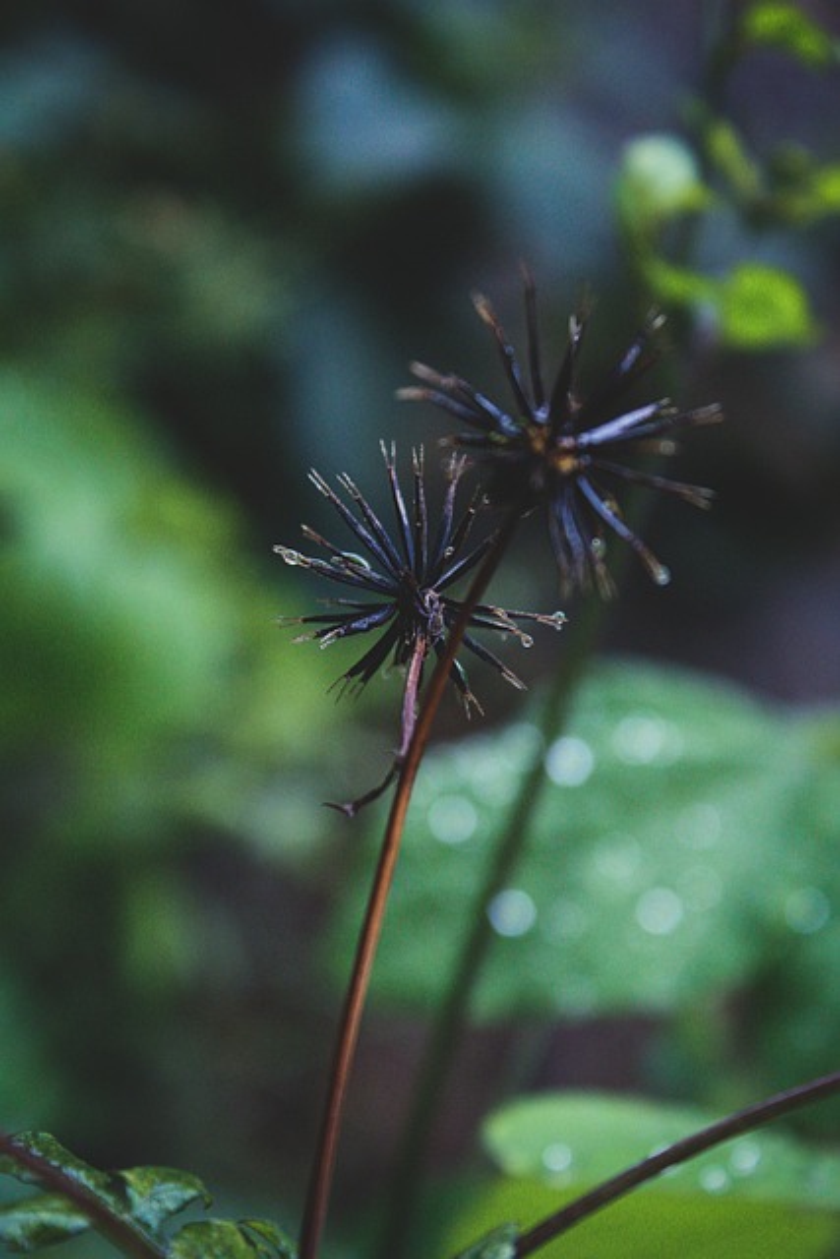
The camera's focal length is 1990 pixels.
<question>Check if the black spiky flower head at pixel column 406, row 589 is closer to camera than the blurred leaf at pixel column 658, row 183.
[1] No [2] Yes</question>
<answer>2</answer>
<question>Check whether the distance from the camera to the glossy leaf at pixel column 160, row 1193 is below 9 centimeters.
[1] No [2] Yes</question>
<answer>1</answer>
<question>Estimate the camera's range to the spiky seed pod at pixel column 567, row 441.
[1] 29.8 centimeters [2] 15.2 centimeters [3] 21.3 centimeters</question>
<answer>2</answer>
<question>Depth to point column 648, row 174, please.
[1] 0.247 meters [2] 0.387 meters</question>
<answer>1</answer>
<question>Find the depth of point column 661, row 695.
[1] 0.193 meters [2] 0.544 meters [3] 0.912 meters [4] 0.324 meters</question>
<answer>4</answer>
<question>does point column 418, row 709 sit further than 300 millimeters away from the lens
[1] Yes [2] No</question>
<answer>2</answer>
